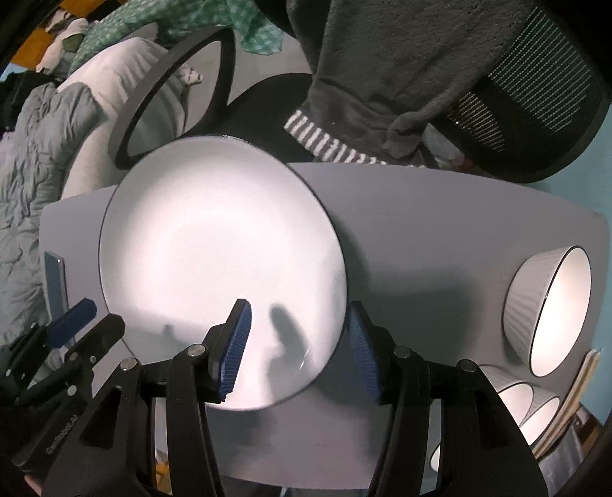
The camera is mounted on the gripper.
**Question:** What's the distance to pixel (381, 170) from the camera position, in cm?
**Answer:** 14.1 centimeters from the camera.

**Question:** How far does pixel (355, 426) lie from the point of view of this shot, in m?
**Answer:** Roughly 0.162 meters.

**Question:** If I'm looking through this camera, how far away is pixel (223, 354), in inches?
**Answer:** I'd say 3.0 inches.

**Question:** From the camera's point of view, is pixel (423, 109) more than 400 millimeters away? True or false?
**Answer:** false

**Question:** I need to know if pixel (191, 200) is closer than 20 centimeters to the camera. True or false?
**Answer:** true

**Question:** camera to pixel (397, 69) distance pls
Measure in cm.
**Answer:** Depth: 20.0 centimeters.

